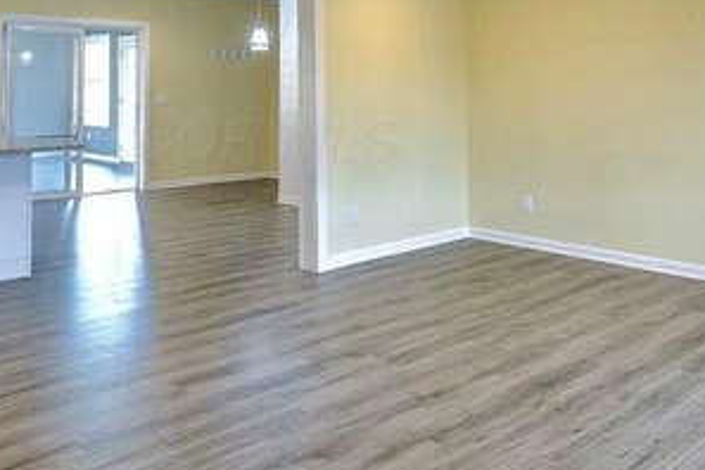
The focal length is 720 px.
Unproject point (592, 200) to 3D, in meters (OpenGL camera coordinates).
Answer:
(1.86, 0.31, -6.07)

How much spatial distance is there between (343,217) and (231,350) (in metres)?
2.09

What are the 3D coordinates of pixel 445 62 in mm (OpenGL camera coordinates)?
(794, 1535, -6375)

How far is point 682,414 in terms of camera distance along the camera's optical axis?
3362mm

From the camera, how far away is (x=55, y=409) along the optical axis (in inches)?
118

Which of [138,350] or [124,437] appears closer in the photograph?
[124,437]

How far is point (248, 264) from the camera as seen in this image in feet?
18.3

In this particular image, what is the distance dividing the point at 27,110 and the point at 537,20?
5676 mm

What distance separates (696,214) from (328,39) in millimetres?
2914

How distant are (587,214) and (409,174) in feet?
4.66

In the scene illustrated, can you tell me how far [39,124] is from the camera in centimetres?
805

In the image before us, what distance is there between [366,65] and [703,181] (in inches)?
99.4

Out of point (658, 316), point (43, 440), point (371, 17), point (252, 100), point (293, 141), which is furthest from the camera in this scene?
point (252, 100)

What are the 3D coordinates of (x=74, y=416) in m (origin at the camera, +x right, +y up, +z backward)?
(-1.16, -0.75, -2.96)

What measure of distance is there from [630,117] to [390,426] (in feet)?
12.1

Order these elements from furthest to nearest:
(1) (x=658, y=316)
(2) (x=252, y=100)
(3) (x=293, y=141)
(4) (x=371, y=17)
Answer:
(2) (x=252, y=100)
(3) (x=293, y=141)
(4) (x=371, y=17)
(1) (x=658, y=316)

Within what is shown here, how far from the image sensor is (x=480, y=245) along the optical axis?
21.4 feet

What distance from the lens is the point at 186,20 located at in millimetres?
9194

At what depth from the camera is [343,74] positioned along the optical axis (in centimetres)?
545

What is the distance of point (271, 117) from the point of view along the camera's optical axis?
1051 cm

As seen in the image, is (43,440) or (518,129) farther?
(518,129)

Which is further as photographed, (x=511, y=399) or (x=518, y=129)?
(x=518, y=129)

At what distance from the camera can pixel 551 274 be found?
221 inches
